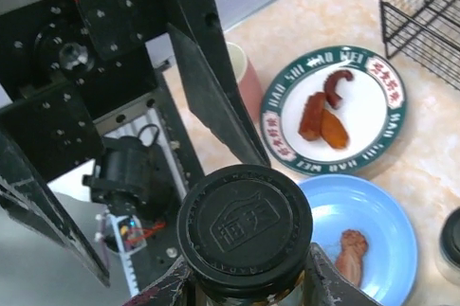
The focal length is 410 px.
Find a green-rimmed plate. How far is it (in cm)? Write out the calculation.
Location: (372, 108)
Opposite edges: (261, 114), (405, 106)
Span in pixels = sqrt((405 - 261)**2 + (114 - 106)**2) = 144 px
Real span ~ 19.6 cm
Depth = focal length * real span / span in pixels = 410 * 19.6 / 144 = 55.8 cm
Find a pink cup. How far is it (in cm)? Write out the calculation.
Location: (246, 77)
Opposite edges: (235, 44), (258, 115)
Span in pixels = sqrt((258 - 235)**2 + (115 - 44)**2) = 75 px
Real span ~ 10.2 cm
Depth = focal length * real span / span in pixels = 410 * 10.2 / 75 = 55.8 cm
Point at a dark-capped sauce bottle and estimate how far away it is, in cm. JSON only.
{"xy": [246, 214], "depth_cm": 9.3}
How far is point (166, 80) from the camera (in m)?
0.699
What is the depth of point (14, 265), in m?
0.661
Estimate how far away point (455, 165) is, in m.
0.502
